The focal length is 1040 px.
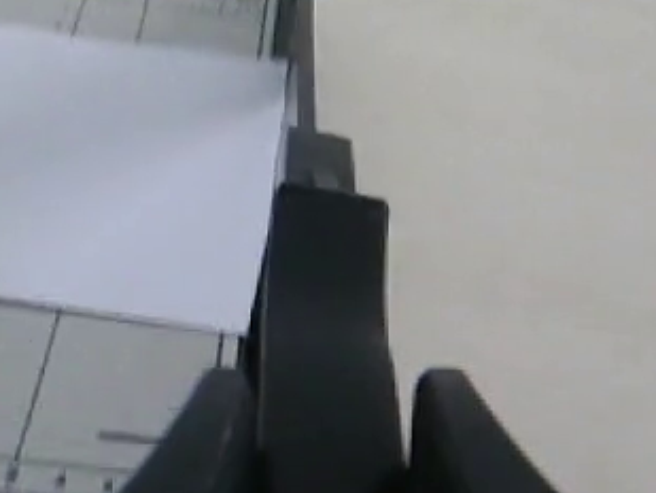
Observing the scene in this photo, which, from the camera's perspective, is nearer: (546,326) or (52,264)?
(52,264)

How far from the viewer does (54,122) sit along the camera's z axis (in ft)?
1.034

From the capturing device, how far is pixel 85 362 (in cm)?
25.8

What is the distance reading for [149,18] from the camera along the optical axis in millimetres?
358

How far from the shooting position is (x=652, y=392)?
332 millimetres

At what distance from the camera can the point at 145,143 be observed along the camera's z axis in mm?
315

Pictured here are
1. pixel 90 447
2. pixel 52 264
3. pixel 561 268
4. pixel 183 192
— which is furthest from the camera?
pixel 561 268

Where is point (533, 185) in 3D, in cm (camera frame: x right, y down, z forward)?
(7.7, -2.3, 39.1)

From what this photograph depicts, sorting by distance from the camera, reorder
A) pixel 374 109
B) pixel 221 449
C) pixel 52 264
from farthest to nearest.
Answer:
pixel 374 109 > pixel 52 264 > pixel 221 449

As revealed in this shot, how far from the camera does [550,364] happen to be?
33.4 centimetres

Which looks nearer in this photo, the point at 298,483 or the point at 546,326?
the point at 298,483

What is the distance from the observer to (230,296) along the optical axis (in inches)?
11.00

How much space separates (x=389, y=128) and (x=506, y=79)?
68mm

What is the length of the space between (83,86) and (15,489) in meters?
0.140

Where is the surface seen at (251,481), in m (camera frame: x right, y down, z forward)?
(-0.007, 0.021, 0.094)

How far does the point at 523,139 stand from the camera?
41.1 cm

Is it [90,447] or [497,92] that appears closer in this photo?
[90,447]

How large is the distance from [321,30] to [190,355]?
0.703 feet

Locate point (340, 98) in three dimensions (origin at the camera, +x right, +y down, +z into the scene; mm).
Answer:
(5, -58, 410)

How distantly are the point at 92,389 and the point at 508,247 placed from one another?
0.550 feet

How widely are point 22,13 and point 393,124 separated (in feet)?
0.470

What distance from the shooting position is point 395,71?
429 millimetres

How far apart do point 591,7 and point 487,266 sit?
19.0 centimetres
